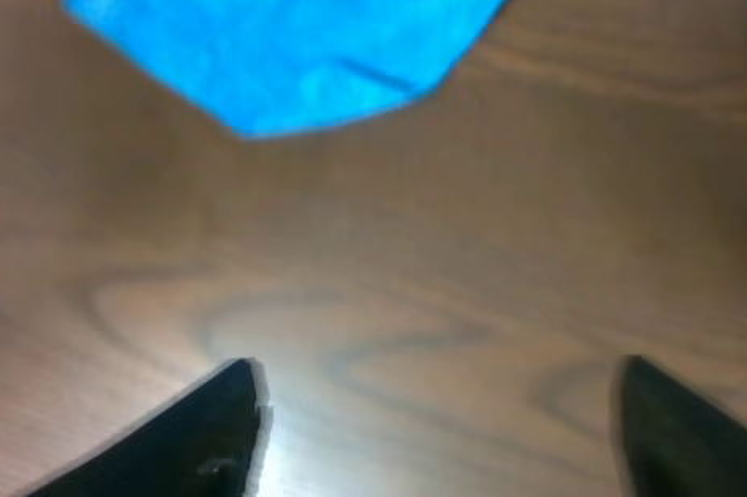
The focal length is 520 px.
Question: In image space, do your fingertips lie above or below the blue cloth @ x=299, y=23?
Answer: Below

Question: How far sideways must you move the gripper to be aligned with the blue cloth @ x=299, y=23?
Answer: Left by 10.5 cm

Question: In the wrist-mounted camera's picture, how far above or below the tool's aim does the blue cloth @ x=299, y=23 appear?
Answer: Up by 3.5 cm

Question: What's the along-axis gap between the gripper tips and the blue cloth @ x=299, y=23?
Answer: Around 35.1 cm

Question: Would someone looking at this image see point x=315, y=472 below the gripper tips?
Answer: Yes

